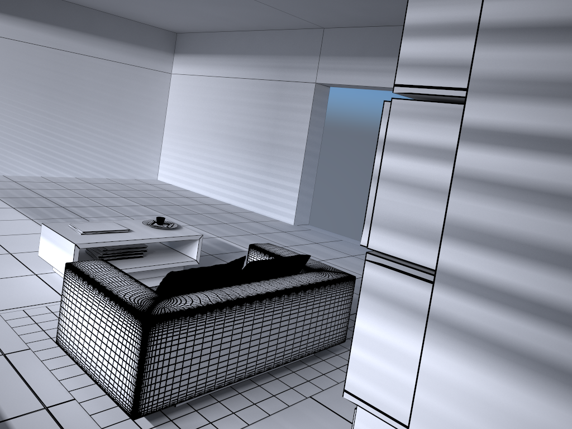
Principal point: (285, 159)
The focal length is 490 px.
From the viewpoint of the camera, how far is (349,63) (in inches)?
279

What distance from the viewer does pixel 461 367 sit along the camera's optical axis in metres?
0.95

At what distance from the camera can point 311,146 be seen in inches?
302

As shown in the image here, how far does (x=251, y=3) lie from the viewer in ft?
21.7

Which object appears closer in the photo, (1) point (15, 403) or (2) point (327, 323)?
(1) point (15, 403)

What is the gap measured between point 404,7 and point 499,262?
5234 mm

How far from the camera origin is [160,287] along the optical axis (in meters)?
2.58

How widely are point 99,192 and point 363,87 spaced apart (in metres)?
4.50

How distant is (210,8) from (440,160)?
6.63 meters

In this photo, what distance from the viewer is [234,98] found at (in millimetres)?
8776

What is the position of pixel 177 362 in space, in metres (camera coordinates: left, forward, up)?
(0.52, 2.36, -0.97)

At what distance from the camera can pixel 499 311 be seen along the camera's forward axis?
2.99 ft

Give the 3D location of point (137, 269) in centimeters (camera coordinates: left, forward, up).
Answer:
(124, 412, -92)

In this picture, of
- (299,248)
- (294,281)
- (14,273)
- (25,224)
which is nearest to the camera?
(294,281)

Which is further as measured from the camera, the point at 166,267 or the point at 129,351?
the point at 166,267

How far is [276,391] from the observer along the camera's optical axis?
2789 mm

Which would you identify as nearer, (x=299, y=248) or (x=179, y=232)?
(x=179, y=232)

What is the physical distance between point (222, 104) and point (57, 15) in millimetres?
3137

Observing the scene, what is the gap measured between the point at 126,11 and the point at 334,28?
3.75m

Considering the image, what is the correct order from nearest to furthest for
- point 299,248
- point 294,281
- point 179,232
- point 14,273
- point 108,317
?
1. point 108,317
2. point 294,281
3. point 14,273
4. point 179,232
5. point 299,248

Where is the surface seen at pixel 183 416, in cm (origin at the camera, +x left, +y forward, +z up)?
(51, 243, -127)

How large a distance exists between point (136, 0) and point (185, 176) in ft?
11.4

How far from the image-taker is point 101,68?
9.06m
